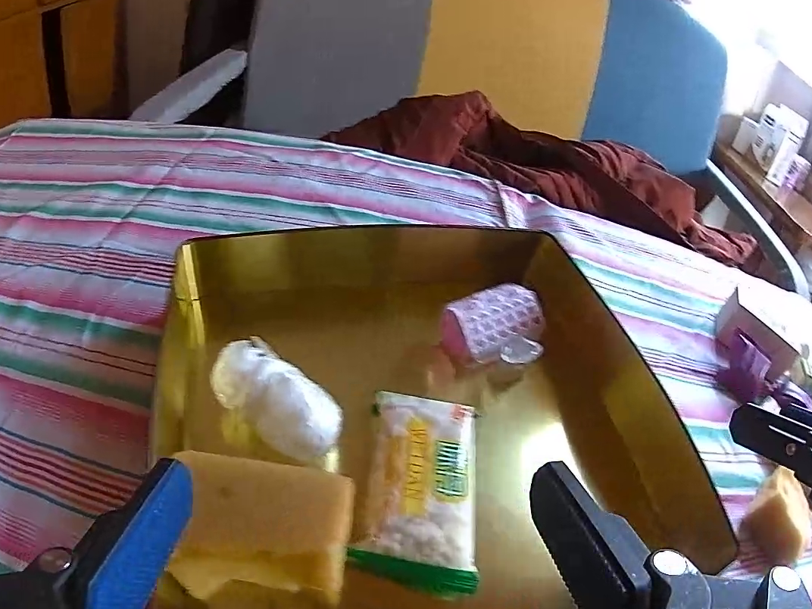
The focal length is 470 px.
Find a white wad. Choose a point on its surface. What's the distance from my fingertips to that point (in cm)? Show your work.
Where the fingertips would meet: at (359, 452), depth ≈ 13.1 cm
White wad: at (280, 401), depth ≈ 22.4 cm
Ahead = object depth − fingertip depth = 22.4 − 13.1 = 9.3 cm
Right of the fingertips ≈ -3.9 cm
Down from the fingertips ≈ 0.0 cm
Distance = √(ahead² + right² + down²) = √(9.3² + (-3.9)² + 0.0²) = 10.1 cm
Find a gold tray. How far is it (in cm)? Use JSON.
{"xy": [651, 409], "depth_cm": 24.2}
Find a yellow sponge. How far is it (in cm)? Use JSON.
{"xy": [273, 523], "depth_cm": 16.2}
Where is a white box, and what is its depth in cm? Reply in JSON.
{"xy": [757, 326], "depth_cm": 33.9}
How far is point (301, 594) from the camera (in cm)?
18.9
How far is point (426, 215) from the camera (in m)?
0.425
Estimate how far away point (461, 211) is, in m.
0.437
